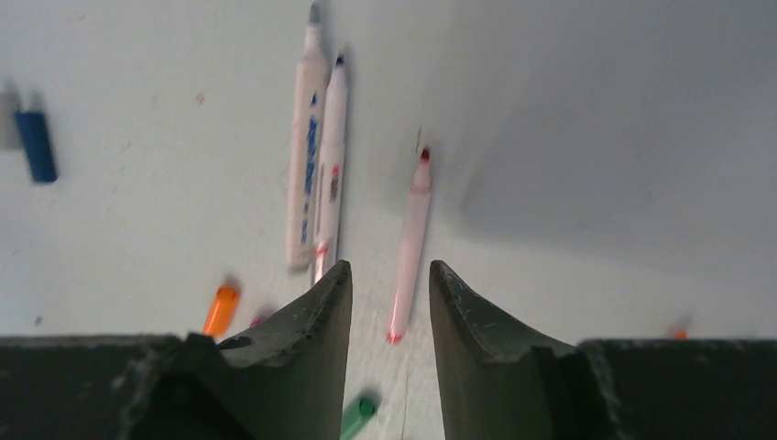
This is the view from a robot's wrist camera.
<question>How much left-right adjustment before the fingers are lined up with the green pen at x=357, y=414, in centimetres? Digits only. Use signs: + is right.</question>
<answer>-1.7</answer>
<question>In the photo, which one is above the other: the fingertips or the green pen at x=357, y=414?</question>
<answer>the fingertips</answer>
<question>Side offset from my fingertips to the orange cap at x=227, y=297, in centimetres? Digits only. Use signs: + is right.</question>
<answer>-8.5</answer>
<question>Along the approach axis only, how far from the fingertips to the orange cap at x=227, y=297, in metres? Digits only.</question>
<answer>0.019</answer>
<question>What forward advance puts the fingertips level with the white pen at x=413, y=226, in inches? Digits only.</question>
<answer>0.7</answer>
